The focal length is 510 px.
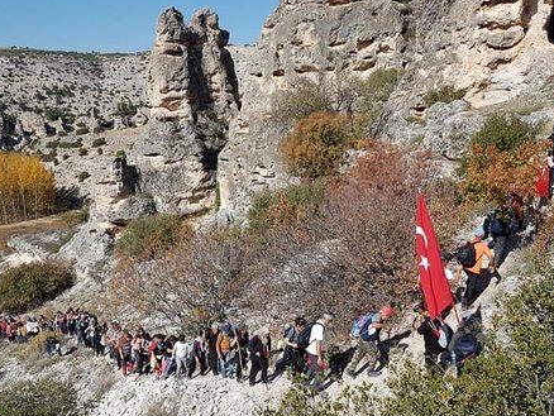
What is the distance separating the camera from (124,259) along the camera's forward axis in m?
23.0

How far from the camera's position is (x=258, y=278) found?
14.0 m

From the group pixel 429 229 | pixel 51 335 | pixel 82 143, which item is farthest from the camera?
pixel 82 143

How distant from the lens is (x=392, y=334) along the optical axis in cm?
929

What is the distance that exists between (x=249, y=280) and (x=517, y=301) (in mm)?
9647

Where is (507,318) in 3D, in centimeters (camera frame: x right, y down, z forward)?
(270, 129, 592)

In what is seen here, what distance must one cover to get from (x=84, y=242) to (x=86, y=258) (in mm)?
1284

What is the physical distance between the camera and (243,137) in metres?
24.4

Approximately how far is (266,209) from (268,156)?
4.60 metres

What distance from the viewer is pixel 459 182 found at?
12.2 meters

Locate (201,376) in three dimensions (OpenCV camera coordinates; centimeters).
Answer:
(-165, 368, 1090)

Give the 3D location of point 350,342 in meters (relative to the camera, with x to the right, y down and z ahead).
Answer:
(1.44, 2.61, 9.77)

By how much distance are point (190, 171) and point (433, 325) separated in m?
21.9

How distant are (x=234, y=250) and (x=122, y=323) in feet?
17.6

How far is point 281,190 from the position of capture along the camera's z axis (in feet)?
61.1

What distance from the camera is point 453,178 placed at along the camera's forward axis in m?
12.9

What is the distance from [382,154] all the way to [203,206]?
14.9m

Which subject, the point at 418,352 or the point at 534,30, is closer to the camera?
the point at 418,352

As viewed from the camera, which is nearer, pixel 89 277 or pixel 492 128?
pixel 492 128

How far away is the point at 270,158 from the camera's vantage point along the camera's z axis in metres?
21.9

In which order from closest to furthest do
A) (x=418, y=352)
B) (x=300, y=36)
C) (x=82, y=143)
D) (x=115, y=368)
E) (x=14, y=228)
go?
(x=418, y=352), (x=115, y=368), (x=300, y=36), (x=14, y=228), (x=82, y=143)

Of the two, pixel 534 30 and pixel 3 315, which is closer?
pixel 534 30

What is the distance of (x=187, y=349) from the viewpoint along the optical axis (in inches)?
436
